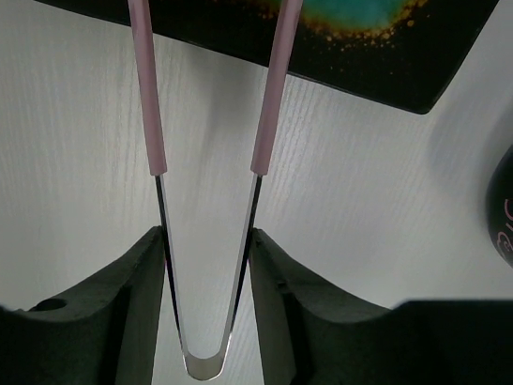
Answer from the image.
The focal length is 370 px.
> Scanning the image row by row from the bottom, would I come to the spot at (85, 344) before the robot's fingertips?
Yes.
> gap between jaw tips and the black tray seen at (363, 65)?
The black tray seen at (363, 65) is located 99 millimetres from the end effector's fingertips.
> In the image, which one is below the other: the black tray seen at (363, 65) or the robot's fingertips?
In the image, the robot's fingertips are below the black tray seen at (363, 65).
